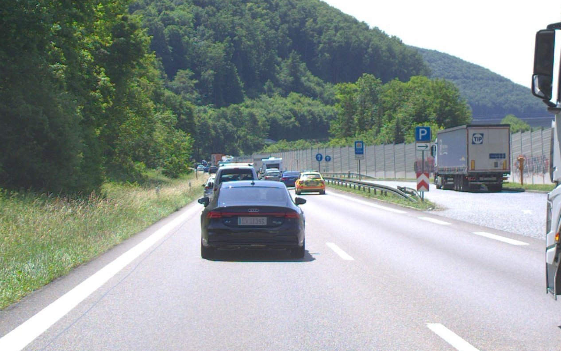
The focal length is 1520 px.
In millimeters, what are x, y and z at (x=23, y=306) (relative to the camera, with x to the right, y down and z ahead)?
(-2920, 1485, 17184)

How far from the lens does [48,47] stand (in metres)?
48.5

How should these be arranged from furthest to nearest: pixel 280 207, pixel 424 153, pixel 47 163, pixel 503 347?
pixel 424 153 > pixel 47 163 > pixel 280 207 > pixel 503 347

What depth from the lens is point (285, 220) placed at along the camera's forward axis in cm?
2612

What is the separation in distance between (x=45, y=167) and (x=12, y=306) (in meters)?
30.4

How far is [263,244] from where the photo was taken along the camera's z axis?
26.1m

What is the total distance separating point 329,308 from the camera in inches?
678

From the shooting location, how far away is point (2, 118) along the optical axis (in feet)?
149

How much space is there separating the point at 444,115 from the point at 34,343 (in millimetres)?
49353

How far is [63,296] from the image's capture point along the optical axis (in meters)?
18.7

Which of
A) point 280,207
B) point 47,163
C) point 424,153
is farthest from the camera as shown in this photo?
point 424,153

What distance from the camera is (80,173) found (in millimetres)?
53302

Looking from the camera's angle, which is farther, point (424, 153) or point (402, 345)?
point (424, 153)

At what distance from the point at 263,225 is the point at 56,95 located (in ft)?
73.1

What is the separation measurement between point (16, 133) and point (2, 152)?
81cm

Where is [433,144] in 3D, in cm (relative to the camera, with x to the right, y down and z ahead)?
(626, -124, 6202)

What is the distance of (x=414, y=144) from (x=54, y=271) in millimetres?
42234

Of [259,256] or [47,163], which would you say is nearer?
[259,256]

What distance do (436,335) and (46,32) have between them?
34.1 meters

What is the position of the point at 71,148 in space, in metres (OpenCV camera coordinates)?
(-6.58, -0.85, 47.55)

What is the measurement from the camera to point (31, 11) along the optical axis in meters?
46.7

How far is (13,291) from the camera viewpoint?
1755cm
